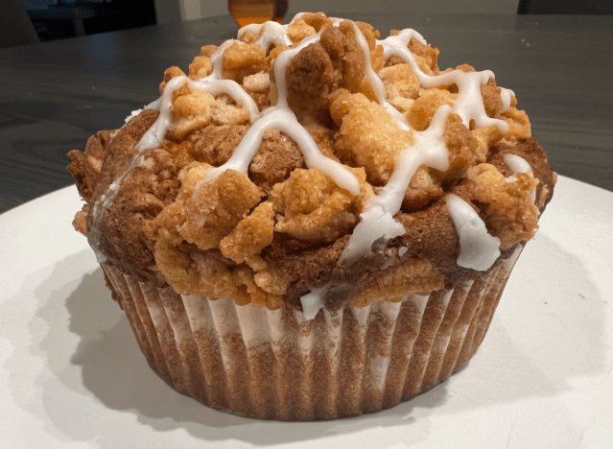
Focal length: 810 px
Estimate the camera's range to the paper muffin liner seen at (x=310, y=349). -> approximately 15.1cm
